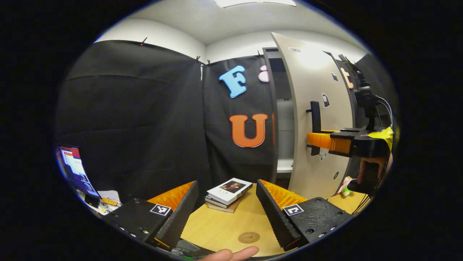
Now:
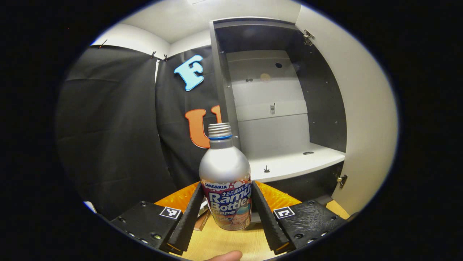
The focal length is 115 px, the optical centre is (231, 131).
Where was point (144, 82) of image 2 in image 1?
[192, 85]
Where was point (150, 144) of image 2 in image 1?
[196, 139]
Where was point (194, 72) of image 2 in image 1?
[238, 82]
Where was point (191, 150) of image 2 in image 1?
[232, 148]
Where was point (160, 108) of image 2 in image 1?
[206, 110]
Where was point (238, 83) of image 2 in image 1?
[278, 100]
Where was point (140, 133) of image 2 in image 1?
[189, 130]
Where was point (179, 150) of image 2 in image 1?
[221, 146]
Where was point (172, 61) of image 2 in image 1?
[216, 67]
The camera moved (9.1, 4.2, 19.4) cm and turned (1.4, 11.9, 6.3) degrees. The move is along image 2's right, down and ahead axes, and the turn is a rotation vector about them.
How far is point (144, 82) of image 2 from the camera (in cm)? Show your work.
Same point in image 1: (192, 85)
Lens distortion: too large to triangulate
Estimated depth ≈ 60.7 cm
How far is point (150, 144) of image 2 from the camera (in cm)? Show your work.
Same point in image 1: (196, 139)
Lens distortion: too large to triangulate
Estimated depth ≈ 64.0 cm
